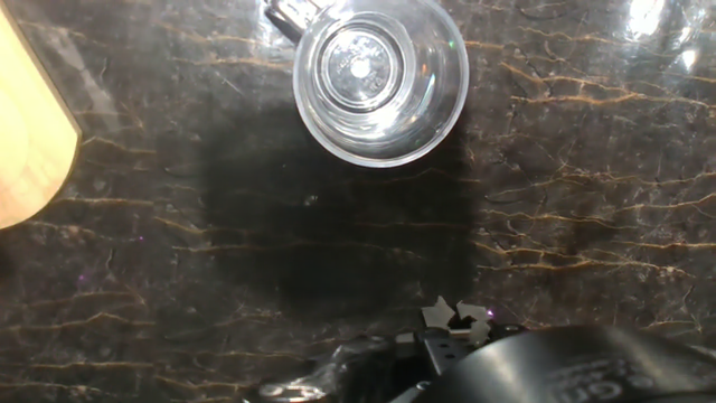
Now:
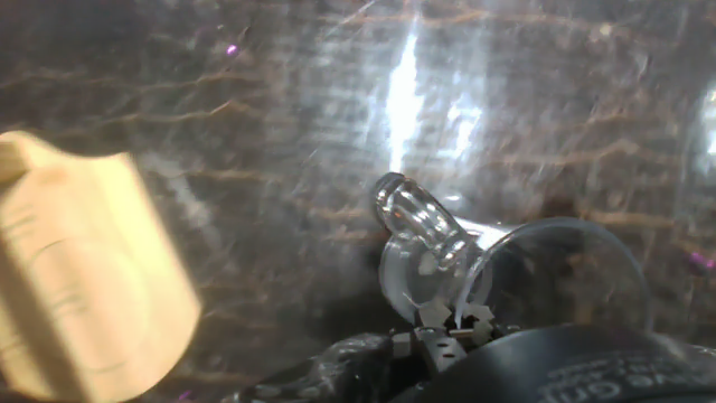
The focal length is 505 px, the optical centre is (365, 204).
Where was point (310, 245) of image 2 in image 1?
[183, 71]
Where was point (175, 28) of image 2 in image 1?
out of view
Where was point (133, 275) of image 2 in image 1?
[5, 103]
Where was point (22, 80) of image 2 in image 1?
out of view
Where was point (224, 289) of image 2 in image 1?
[101, 115]
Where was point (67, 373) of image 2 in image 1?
out of view
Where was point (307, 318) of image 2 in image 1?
[186, 141]
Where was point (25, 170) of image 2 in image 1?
out of view
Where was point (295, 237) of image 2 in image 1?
[167, 63]
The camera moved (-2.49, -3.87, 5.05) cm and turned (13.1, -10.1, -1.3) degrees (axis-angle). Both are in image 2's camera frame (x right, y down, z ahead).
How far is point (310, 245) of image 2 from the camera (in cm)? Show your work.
In image 1: (183, 71)
Lens distortion: small
Without the rotation = (183, 71) rotated by (-13.1, 10.1, 1.3) degrees = (284, 190)
Shift in y = 190 - 245 = -55 px
Pixels from centre = 190 - 204 = -14 px
Depth = (focal length * move down - pixels from centre * move ahead) / shift = (505 * (-3.87) - (-14) * 5.05) / (-55) = (-1954.35 - (-70.7)) / (-55) = -1883.65 / (-55) = 34.2 cm
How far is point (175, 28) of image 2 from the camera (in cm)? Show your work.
In image 1: out of view, so can't triangulate
Estimated depth ≈ 34.2 cm
